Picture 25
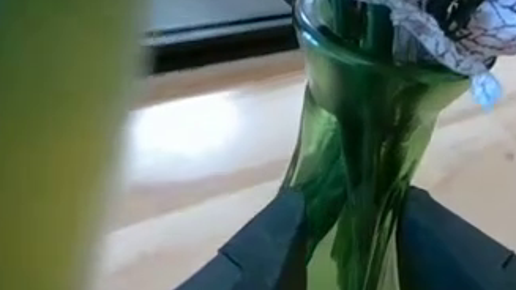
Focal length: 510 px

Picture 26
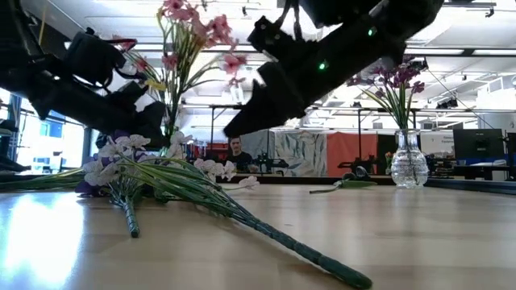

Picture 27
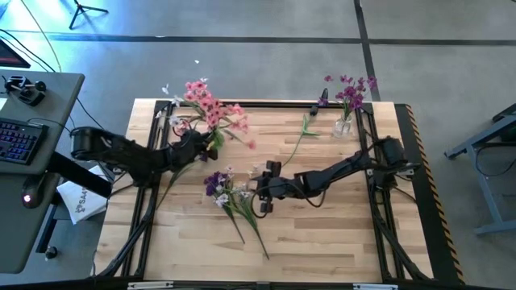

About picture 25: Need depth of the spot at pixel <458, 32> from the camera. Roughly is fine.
approx. 9 centimetres
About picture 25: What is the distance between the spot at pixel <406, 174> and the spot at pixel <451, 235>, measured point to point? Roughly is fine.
approx. 2 centimetres
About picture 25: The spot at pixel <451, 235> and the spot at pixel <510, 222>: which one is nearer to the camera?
the spot at pixel <451, 235>
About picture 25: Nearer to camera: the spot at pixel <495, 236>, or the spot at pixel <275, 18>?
the spot at pixel <495, 236>
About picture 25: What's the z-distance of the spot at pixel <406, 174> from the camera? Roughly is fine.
approx. 10 centimetres
